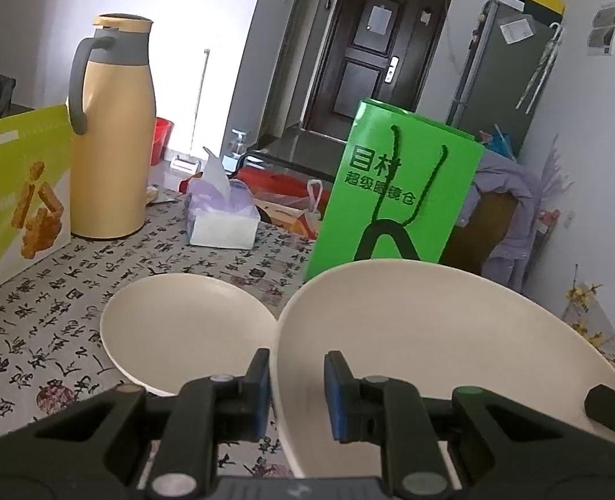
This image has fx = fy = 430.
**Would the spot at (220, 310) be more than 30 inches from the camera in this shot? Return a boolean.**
False

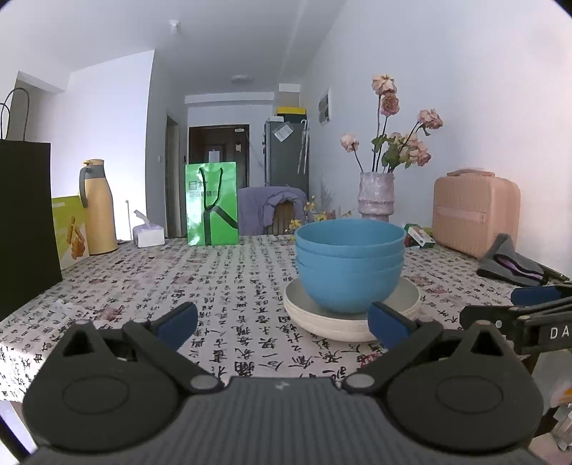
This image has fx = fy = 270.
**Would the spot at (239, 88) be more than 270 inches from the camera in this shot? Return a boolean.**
False

